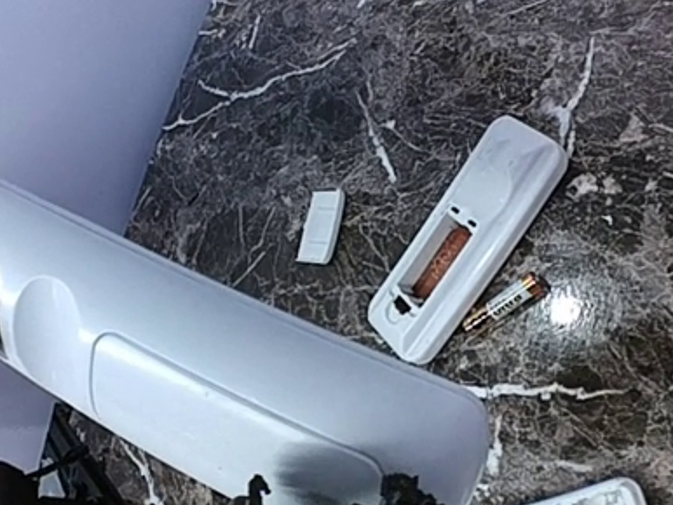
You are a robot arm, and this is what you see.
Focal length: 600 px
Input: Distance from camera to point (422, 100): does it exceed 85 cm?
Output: No.
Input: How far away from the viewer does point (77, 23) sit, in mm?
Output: 584 mm.
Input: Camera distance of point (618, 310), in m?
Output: 0.241 m.
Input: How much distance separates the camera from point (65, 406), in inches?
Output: 24.9 in.
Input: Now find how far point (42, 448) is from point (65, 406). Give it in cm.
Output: 8.2 cm.
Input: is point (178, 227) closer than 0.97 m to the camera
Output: Yes.
